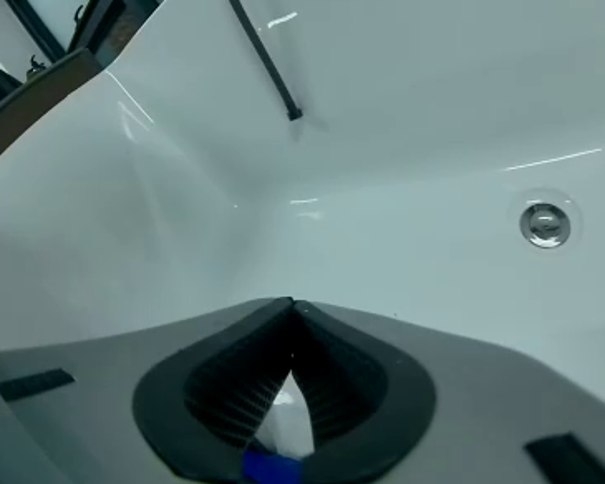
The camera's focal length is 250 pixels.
Q: Camera-to-spot at (304, 211) range in cm? No need to be exact.
A: Close to 45 centimeters.
Q: What margin of depth does the spot at (106, 35) have over the spot at (458, 111) in cm? No need to be exact.
A: I'd say 52 centimeters.
Q: Estimate depth: the black hose at (252, 33). In cm, please. No need to be exact.
A: Close to 26 centimeters.
Q: Estimate the camera's range to the spot at (163, 123). In cm, please. No need to be exact.
A: Somewhere near 43 centimeters.
Q: Which one is more in the foreground, the spot at (418, 126) or the spot at (415, 5)?
A: The spot at (415, 5) sits closer.
Q: What's the depth of the spot at (390, 20) in this frame in cm? No need to be exact.
A: The spot at (390, 20) sits about 21 centimeters away.
